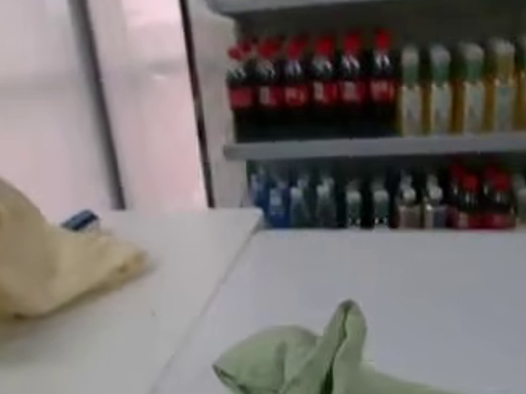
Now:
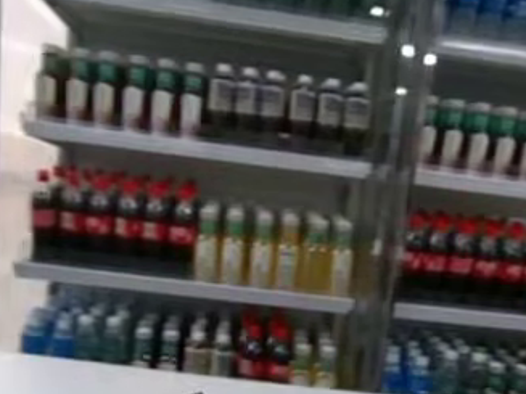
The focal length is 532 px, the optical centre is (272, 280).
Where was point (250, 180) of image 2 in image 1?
[447, 13]
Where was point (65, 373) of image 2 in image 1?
[366, 244]
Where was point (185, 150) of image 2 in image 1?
out of view
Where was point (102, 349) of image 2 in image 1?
[316, 218]
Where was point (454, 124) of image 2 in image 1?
out of view
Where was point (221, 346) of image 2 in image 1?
[436, 201]
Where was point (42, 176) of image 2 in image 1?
[232, 54]
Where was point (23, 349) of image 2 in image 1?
hidden
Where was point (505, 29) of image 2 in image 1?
out of view
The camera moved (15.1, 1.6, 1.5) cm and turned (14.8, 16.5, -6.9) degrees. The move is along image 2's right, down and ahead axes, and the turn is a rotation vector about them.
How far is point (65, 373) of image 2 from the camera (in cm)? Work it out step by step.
Same point in image 1: (366, 244)
Lens distortion: small
Corrected for the turn = (366, 244) rotated by (-14.8, -16.5, 6.9) degrees = (207, 385)
Shift in x = 207 - 65 = 142 px
Pixels from centre = 207 - 272 = -65 px
Depth = (focal length · move right - pixels from centre · move ahead) / shift = (532 · 15.1 - (-65) · 1.5) / 142 = (8033.2 - (-97.5)) / 142 = 8130.7 / 142 = 57.3 cm
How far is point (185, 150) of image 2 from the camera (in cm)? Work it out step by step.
Same point in image 1: out of view, so can't triangulate
Depth by eye ≈ 136.6 cm
